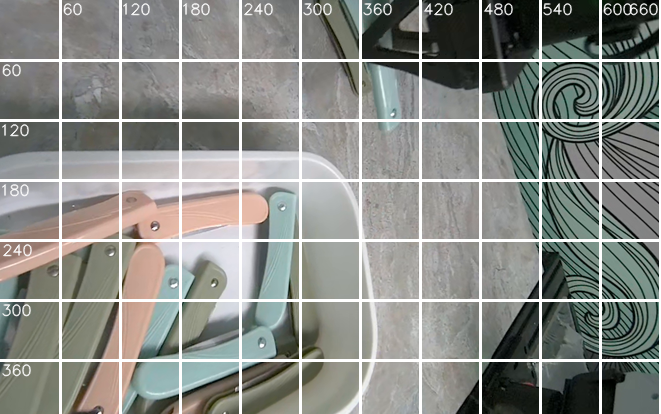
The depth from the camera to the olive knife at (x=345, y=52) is 39.9 centimetres.
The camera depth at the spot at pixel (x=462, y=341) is 48.4 centimetres.
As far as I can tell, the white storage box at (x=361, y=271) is 28.9 centimetres from the camera.
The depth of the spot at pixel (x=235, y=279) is 28.2 centimetres.
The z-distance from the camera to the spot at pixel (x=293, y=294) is 30.8 centimetres.
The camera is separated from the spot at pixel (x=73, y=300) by 19.8 centimetres.
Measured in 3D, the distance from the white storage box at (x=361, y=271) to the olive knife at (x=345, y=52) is 21.9 centimetres.
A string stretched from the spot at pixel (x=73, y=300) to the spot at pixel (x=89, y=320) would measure 1.3 centimetres.
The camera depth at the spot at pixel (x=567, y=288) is 72.4 centimetres.
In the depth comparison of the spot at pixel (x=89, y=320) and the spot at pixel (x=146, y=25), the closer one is the spot at pixel (x=89, y=320).
